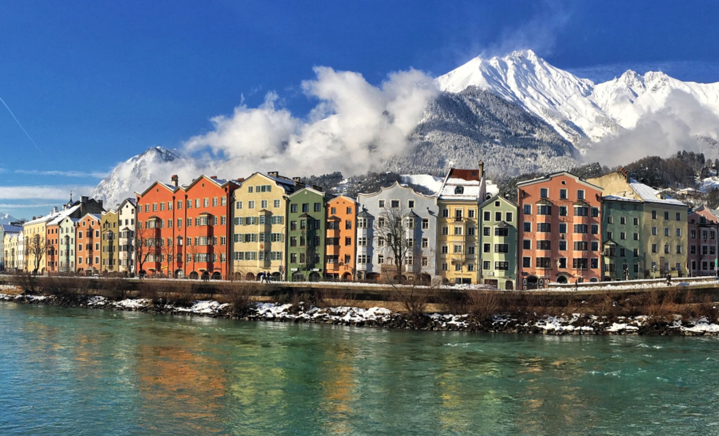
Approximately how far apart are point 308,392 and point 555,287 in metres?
45.3

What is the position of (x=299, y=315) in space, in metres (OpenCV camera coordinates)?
(-6.13, 9.97, 66.19)

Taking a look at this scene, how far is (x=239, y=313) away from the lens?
68188 millimetres

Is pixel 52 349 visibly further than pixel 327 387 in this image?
Yes

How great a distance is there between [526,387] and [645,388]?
6.15 metres

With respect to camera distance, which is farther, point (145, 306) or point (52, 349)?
point (145, 306)

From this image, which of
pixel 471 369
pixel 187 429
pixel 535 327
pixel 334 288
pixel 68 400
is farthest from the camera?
pixel 334 288

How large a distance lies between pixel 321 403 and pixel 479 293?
114ft

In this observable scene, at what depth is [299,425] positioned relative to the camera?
88.4ft

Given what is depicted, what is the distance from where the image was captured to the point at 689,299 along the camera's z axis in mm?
58500

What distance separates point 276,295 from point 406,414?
44.8m

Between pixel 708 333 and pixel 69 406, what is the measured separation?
161ft

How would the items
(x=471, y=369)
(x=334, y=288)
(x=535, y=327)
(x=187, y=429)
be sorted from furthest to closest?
(x=334, y=288) > (x=535, y=327) > (x=471, y=369) > (x=187, y=429)

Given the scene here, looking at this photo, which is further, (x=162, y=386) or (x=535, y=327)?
(x=535, y=327)

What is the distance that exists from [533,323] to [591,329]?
499 cm

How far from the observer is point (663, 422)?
27594mm

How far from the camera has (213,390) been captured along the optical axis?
109 feet

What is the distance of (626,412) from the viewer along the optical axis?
2928 centimetres

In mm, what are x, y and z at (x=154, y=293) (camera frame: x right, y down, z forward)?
(-25285, 9278, 79375)

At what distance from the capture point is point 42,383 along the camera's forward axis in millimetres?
34219

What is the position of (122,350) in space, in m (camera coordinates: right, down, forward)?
(-16.58, 9.27, 45.03)

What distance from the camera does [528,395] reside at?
32.4m

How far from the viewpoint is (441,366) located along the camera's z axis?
1565 inches
